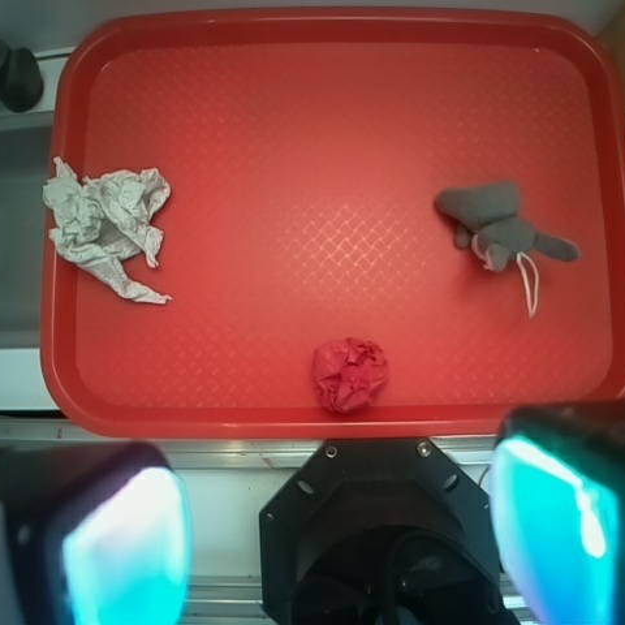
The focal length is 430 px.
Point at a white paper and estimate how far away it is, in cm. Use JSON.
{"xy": [104, 214], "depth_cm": 26.4}
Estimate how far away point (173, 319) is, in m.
0.287
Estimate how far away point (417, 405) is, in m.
0.285
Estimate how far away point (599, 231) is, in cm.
29.6
